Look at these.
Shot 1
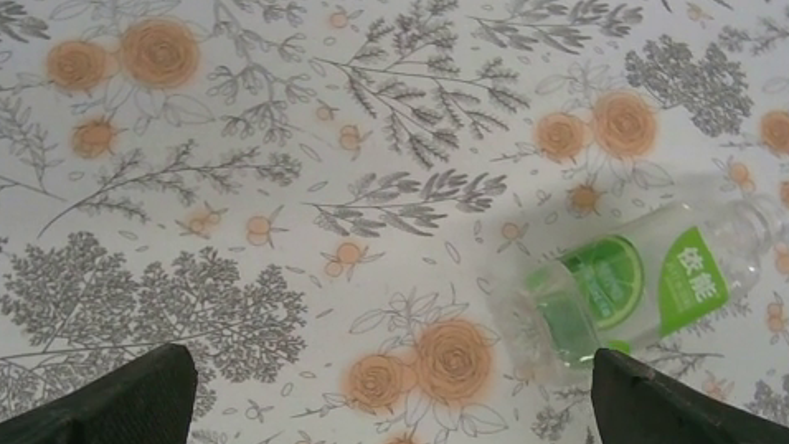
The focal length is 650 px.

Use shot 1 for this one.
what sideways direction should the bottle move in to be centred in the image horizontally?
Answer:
left
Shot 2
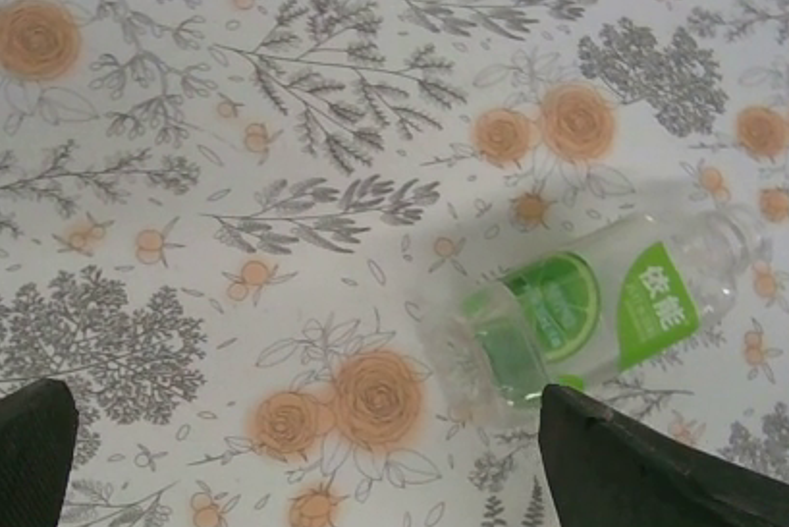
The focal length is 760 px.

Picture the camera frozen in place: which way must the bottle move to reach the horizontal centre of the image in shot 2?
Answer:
left
